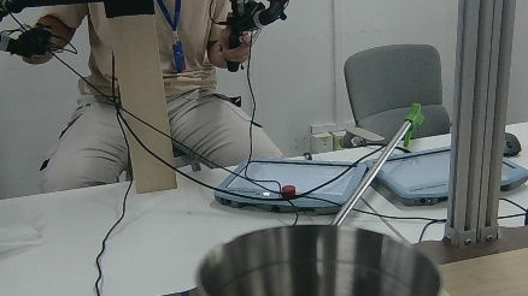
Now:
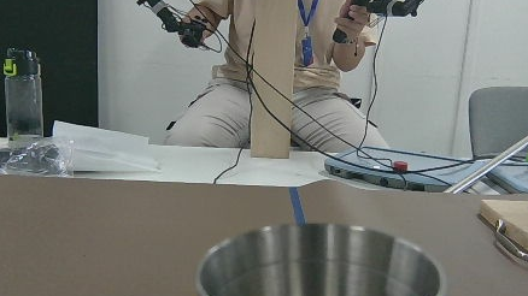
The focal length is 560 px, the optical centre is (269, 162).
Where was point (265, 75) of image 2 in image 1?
[136, 112]
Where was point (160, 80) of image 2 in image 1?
[23, 85]
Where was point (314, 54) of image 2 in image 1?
[185, 59]
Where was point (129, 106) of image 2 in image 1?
out of view
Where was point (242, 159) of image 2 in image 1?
[129, 201]
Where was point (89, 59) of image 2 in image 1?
out of view
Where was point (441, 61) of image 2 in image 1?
[312, 22]
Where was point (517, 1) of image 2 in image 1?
out of view
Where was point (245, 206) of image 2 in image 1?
out of view
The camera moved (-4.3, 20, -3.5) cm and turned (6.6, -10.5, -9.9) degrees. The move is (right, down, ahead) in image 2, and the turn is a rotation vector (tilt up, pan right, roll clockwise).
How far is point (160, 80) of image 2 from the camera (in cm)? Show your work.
Same point in image 1: (23, 85)
Lens distortion: small
Corrected for the turn = (23, 85) rotated by (-6.6, 10.5, 9.9) degrees = (149, 123)
Parallax in y = 123 - 80 = 43 px
Pixels from centre = 123 - 162 = -39 px
Depth = (focal length · move down - pixels from centre · move ahead) / parallax = (560 · 20 - (-39) · (-3.5)) / 43 = (11200 - 136.5) / 43 = 11063.5 / 43 = 257.3 cm
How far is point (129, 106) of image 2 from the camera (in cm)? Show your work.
Same point in image 1: out of view, so can't triangulate
Estimated depth ≈ 259.0 cm
